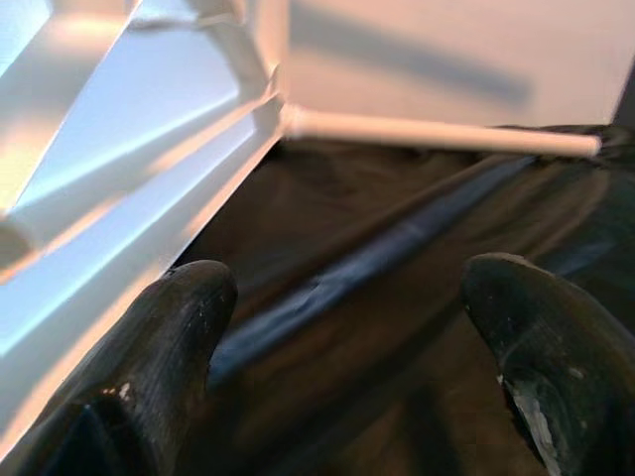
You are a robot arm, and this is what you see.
Q: How far are point <140, 361> and point <522, 136> from each other?
1: 92.1 cm 2: 51.3 cm
A: 2: 51.3 cm
Q: Using depth, how far is point <285, 108> from point <575, 261>?
1: 38.1 cm 2: 122.1 cm 3: 68.2 cm 4: 21.3 cm
A: 1: 38.1 cm
Q: Estimate how far from the lens point <525, 429> is.
1: 7.4 cm 2: 3.8 cm 3: 2.0 cm
A: 1: 7.4 cm
Q: How far is point <575, 261> from where the picture was taken?
1: 13.4 cm 2: 24.6 cm 3: 7.3 cm
A: 2: 24.6 cm
